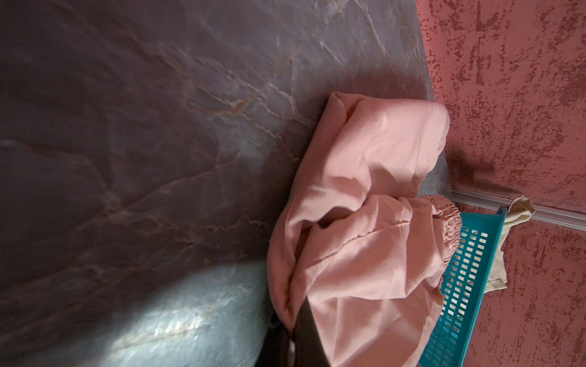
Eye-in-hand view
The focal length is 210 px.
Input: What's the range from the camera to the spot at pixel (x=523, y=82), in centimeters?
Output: ~24.7 cm
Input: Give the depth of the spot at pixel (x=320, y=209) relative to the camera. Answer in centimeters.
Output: ~10.2 cm
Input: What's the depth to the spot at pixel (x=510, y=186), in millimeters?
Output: ~513 mm
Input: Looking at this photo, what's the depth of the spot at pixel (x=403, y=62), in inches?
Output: ~7.4 in
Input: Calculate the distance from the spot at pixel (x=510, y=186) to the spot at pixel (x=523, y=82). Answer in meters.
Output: ~0.397 m
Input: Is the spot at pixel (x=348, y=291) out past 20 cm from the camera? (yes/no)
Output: No
